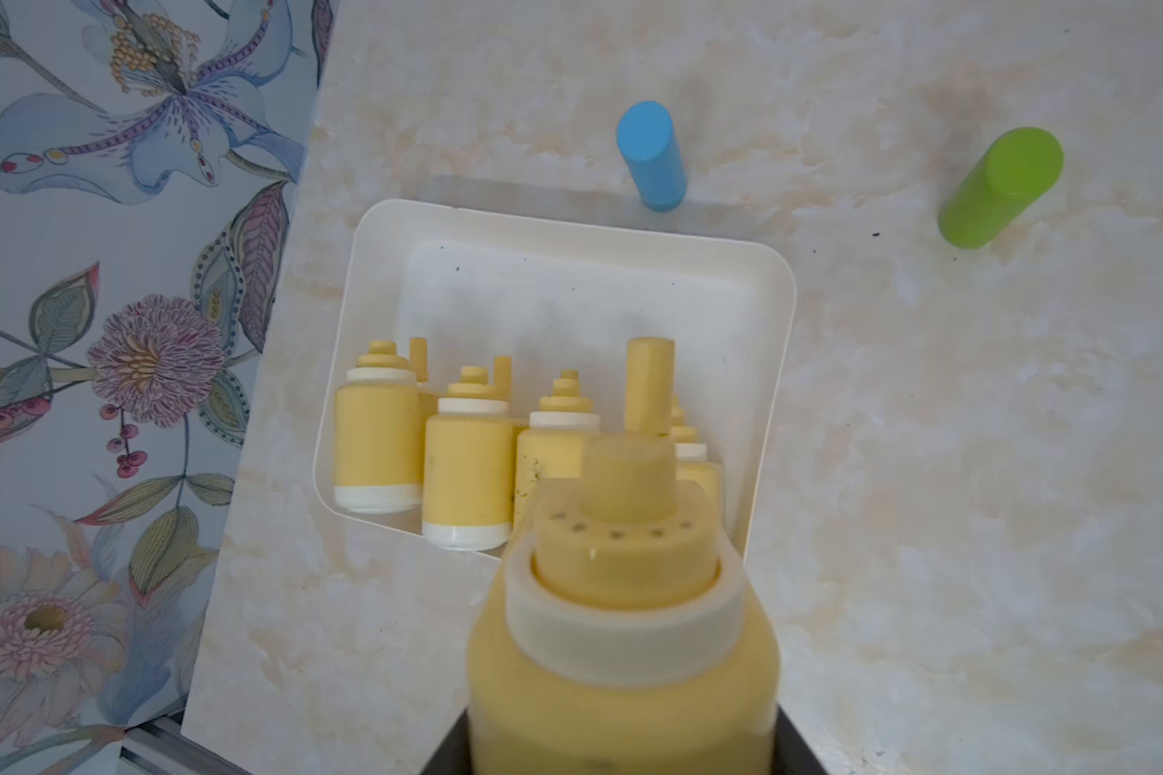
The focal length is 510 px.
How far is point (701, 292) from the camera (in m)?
0.30
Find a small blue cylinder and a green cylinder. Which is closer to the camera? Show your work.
Small blue cylinder: pixel (652, 155), depth ≈ 25.6 cm
Green cylinder: pixel (1000, 186), depth ≈ 21.8 cm
Depths: 21.8 < 25.6
Closer: green cylinder
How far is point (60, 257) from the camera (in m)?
0.31
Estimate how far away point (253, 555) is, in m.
0.38
